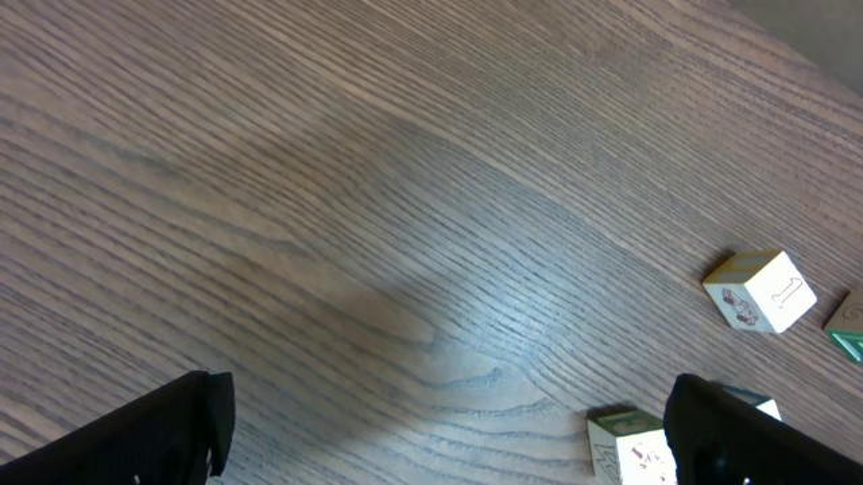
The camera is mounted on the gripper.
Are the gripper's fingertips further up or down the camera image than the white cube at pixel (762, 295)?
down
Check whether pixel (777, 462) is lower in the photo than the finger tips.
yes
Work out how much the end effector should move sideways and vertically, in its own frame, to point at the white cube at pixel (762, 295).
right: 6.4 inches, then down: 1.7 inches
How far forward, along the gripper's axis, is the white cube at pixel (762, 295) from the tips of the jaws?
4.3 inches
